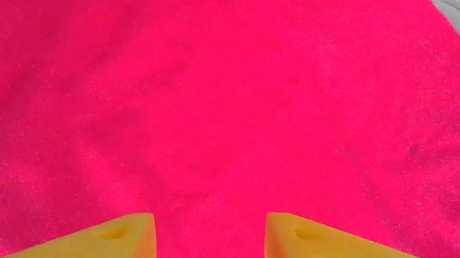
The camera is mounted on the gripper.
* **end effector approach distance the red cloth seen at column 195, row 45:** 0.165 meters.
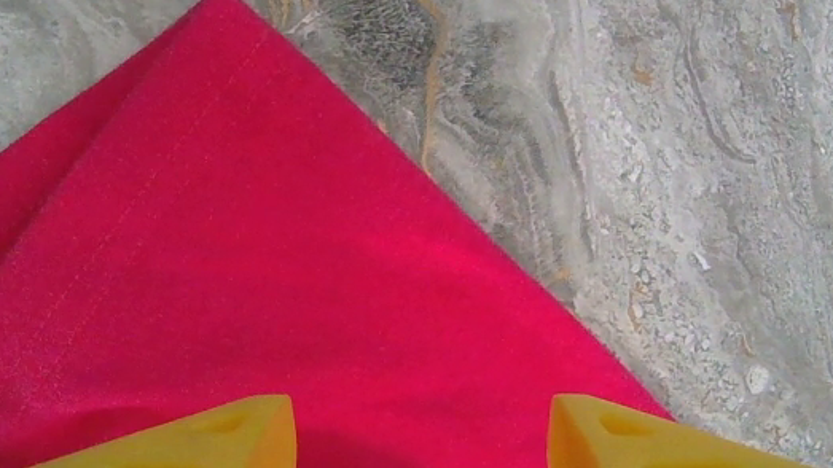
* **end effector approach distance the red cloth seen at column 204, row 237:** 0.058 meters.
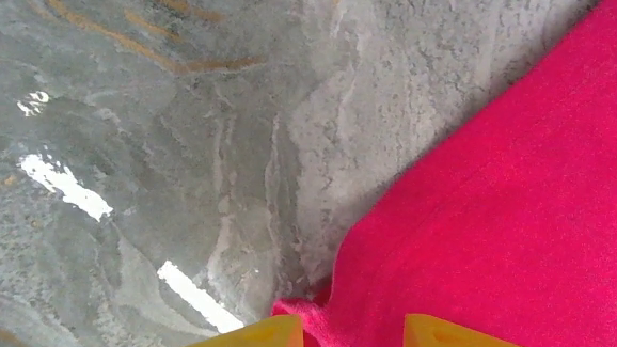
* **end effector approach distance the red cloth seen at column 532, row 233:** 0.041 meters.
